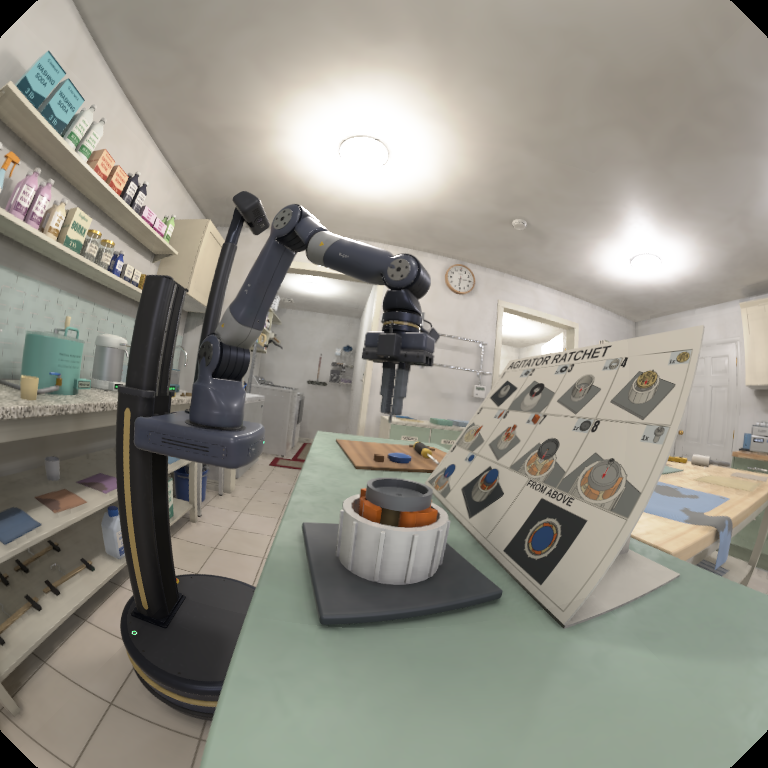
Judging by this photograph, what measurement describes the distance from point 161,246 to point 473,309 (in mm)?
2650

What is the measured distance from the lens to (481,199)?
70.51 inches

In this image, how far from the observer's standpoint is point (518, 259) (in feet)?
8.32

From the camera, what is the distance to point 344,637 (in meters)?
0.15

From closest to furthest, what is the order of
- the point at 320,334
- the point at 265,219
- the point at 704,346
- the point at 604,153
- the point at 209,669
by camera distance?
the point at 209,669 → the point at 265,219 → the point at 604,153 → the point at 704,346 → the point at 320,334

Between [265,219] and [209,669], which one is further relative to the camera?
[265,219]

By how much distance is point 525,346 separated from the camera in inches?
237.25

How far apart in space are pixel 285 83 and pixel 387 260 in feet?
4.55

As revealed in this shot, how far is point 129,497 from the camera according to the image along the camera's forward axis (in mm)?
578

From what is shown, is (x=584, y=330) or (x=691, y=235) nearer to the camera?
(x=691, y=235)

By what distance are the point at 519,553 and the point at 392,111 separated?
176.5 centimetres

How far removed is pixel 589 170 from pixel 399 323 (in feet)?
5.75

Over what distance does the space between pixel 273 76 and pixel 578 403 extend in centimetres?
174.0

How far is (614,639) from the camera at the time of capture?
0.420 feet

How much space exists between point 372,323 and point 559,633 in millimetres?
2624

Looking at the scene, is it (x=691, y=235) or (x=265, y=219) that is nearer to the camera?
(x=265, y=219)

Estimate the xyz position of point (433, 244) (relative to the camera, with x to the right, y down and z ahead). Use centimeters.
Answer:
(44.3, -124.9, 257.7)

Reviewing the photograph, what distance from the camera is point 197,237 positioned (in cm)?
181.5

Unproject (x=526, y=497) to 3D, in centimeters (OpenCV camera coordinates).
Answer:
(15.8, 12.6, 30.6)

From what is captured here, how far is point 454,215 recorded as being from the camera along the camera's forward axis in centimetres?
205.7

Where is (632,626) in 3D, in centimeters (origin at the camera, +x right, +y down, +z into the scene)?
(19.7, 19.3, 13.6)

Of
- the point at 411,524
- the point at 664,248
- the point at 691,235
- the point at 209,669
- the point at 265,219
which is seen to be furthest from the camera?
the point at 664,248

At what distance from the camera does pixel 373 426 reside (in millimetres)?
2645
